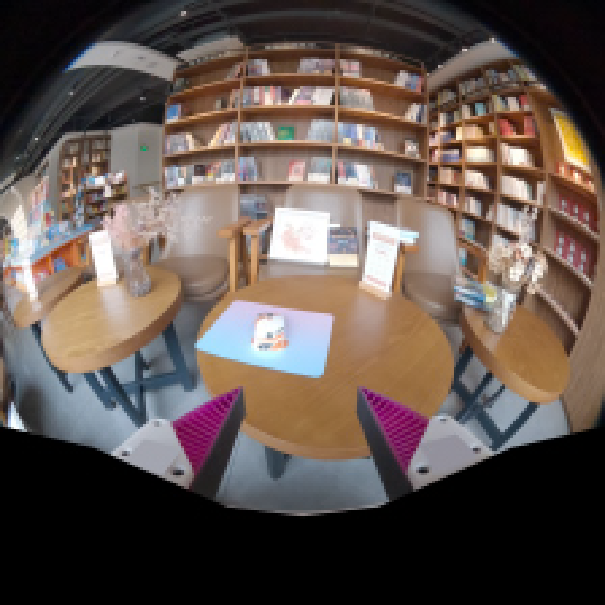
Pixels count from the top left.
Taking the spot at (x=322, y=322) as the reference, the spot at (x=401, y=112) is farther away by 1092 millimetres.
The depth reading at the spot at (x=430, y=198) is 3454 millimetres.
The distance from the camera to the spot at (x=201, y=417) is 107 millimetres.
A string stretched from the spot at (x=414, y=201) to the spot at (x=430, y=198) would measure 3069 millimetres.
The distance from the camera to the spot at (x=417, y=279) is 1092 millimetres.
